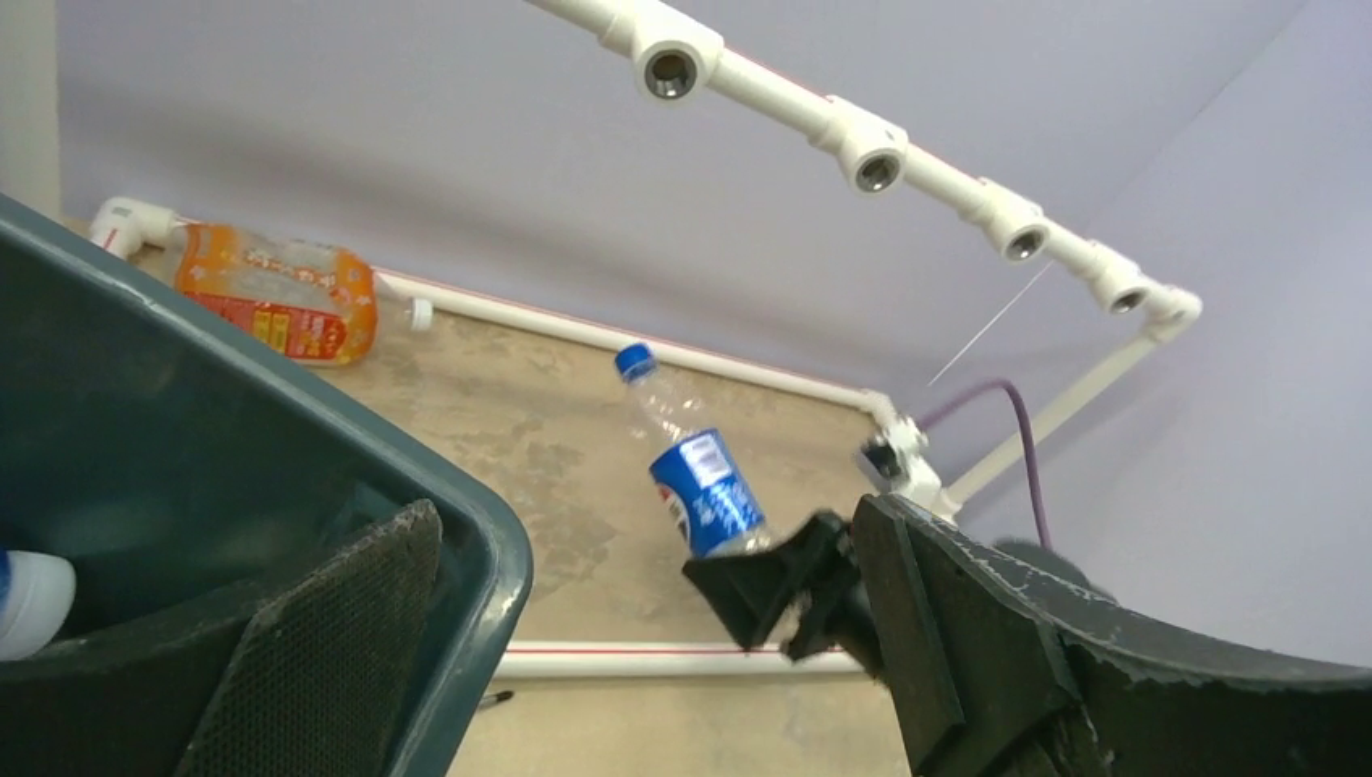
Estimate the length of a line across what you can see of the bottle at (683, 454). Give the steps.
Actual size ≈ 5.5 cm
Edge pixels: (651, 472), (719, 435)
Size in pixels = sqrt((719 - 651)^2 + (472 - 435)^2) = 77 px
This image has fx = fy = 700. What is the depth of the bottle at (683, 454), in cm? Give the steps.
Depth = focal length * actual size / size in pixels = 700 * 5.5 / 77 = 50.0 cm
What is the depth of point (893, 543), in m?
0.127
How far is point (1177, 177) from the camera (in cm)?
79.6
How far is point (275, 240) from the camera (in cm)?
58.6
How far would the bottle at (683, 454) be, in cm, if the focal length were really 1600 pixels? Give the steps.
Depth = focal length * actual size / size in pixels = 1600 * 5.5 / 77 = 114.3 cm
